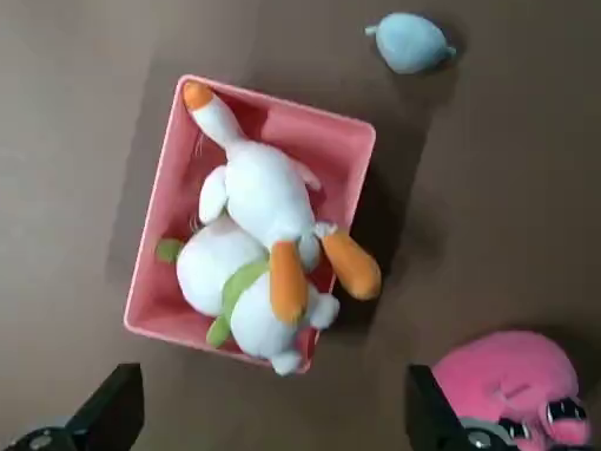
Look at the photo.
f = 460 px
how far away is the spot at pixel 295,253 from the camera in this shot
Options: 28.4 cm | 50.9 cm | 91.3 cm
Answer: 50.9 cm
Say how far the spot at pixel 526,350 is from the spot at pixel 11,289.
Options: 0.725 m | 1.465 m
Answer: 0.725 m
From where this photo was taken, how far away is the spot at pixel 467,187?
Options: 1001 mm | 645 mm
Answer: 645 mm
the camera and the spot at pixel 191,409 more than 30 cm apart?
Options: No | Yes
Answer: Yes
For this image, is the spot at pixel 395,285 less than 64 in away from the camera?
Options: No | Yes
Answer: Yes
